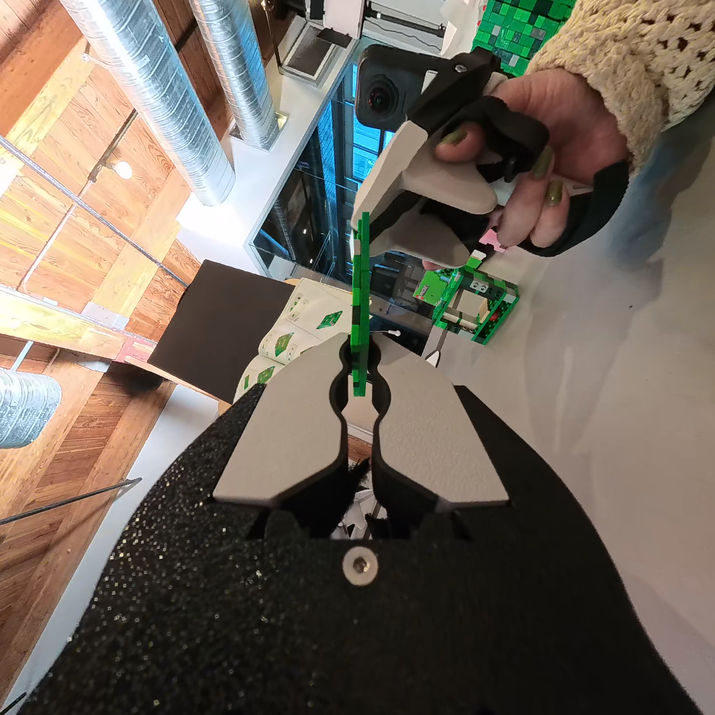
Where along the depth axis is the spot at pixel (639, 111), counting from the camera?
148 mm

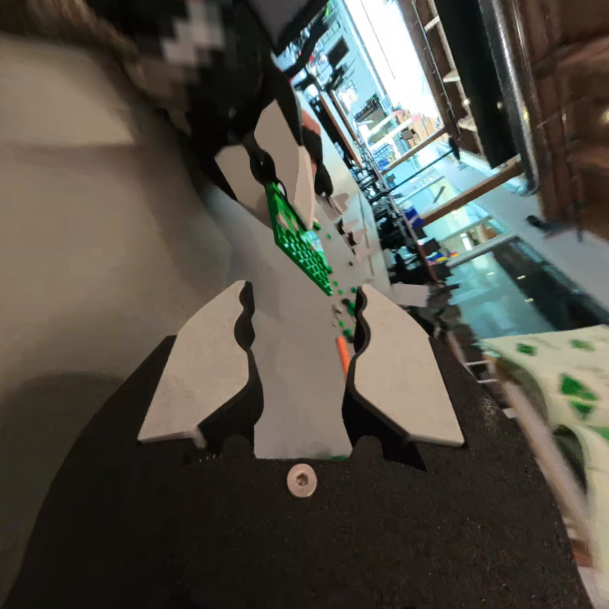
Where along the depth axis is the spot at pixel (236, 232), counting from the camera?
255 mm

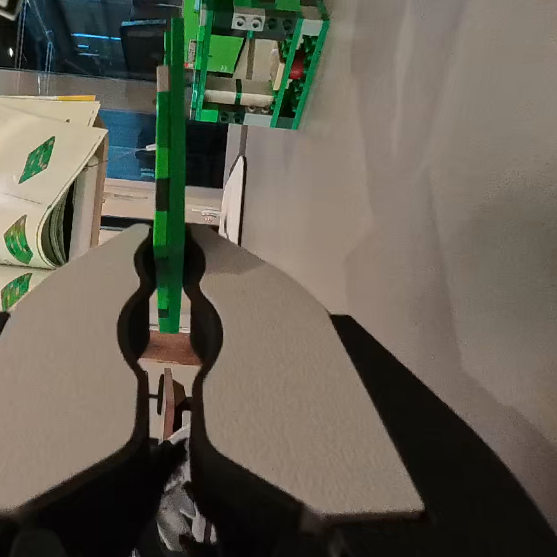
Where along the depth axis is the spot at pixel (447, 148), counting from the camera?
148 mm

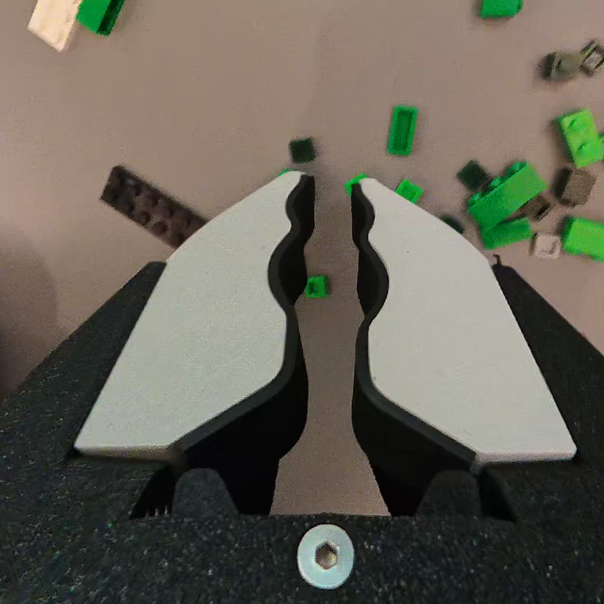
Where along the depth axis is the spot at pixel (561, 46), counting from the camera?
136 mm

